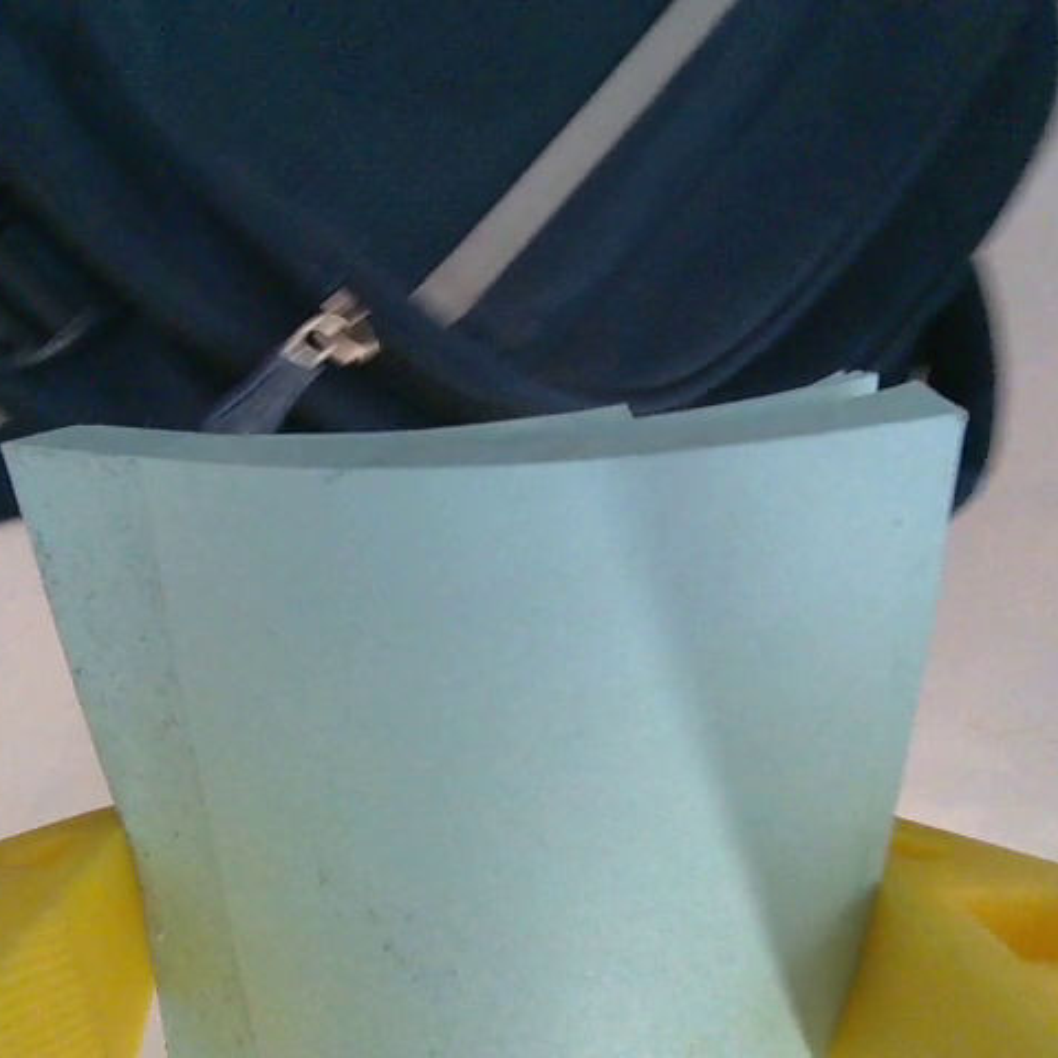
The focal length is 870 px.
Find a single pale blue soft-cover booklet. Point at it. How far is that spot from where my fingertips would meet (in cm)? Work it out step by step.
Where the fingertips would meet: at (476, 850), depth ≈ 9.4 cm
Single pale blue soft-cover booklet: at (505, 730), depth ≈ 6.0 cm
Forward = object depth − fingertip depth = 6.0 − 9.4 = -3.4 cm
Right of the fingertips ≈ 0.1 cm
Down from the fingertips ≈ -2.1 cm
Distance = √(forward² + right² + down²) = √((-3.4)² + 0.1² + (-2.1)²) = 4.0 cm
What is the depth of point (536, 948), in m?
0.065
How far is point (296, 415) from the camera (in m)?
0.181
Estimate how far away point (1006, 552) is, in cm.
33.8
